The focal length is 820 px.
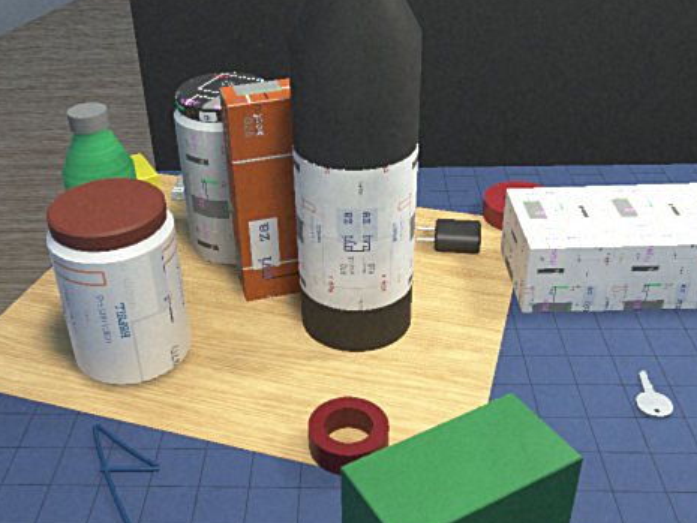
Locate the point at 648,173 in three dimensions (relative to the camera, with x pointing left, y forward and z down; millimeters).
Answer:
(-309, 864, -92)

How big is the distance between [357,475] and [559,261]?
0.932 ft

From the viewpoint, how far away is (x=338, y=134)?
528 millimetres

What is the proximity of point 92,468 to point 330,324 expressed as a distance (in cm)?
19.8

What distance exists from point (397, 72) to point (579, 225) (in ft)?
0.745

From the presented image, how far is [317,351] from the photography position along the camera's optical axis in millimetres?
629

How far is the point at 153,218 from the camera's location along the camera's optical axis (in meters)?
0.543

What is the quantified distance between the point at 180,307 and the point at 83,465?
0.129 meters

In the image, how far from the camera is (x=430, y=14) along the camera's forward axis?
1.047m

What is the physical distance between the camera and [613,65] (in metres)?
1.085

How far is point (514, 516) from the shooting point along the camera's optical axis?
437mm

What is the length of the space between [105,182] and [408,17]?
243mm

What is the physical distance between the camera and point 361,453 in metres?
0.516

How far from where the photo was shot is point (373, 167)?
21.34 inches

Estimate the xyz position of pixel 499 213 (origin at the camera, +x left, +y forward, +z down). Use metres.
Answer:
(-0.139, 0.764, -0.044)

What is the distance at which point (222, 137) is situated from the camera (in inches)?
25.68

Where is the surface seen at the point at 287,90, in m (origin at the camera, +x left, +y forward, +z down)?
(0.046, 0.606, -0.127)
